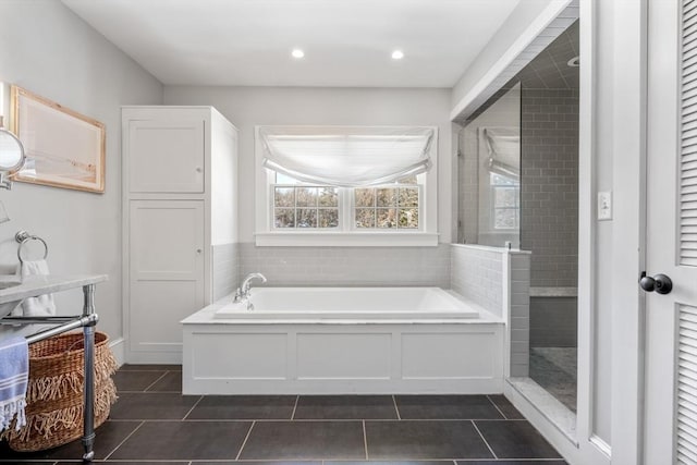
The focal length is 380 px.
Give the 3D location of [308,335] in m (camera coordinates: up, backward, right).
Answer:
(-0.68, -2.49, -0.26)

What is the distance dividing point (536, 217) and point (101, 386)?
136 inches

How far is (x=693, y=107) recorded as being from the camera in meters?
1.18

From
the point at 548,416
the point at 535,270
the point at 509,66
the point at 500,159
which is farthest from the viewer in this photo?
the point at 535,270

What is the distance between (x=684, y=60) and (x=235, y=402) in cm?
268

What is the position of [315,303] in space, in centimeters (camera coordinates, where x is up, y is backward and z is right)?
(-65, -349, -31)

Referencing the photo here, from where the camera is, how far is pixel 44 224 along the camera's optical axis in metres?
2.21

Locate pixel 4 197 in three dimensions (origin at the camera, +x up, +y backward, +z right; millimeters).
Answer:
(181, -1961, -1781)

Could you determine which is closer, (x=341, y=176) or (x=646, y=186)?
(x=646, y=186)

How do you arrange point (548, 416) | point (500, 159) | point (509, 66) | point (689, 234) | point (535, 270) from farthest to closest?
point (535, 270)
point (500, 159)
point (509, 66)
point (548, 416)
point (689, 234)

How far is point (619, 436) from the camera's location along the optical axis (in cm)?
144

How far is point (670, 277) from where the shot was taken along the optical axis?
4.13ft

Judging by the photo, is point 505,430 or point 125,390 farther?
point 125,390

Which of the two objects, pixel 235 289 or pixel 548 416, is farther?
pixel 235 289

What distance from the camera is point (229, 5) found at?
92.5 inches

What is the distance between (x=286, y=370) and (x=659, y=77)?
7.79 feet

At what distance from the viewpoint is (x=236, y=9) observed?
2.38 m

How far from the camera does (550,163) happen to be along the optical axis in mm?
3562

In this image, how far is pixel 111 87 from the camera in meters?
2.87

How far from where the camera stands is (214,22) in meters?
2.53

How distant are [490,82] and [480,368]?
2003mm

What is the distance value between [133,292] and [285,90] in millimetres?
2228

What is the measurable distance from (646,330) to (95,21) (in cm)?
349
